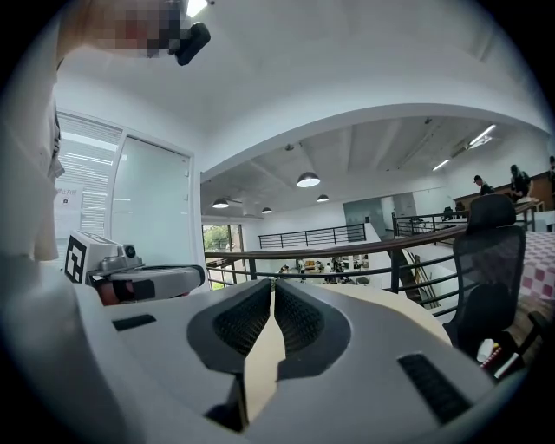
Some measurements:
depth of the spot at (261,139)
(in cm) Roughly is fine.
Close to 132 cm.

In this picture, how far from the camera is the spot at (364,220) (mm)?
It's roughly 6052 mm from the lens.

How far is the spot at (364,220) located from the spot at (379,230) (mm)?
Looks like 993 mm.

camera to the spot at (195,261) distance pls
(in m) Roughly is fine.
Around 1.49 m.

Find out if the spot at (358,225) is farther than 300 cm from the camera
yes

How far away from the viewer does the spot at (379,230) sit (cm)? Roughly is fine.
584 cm, roughly.

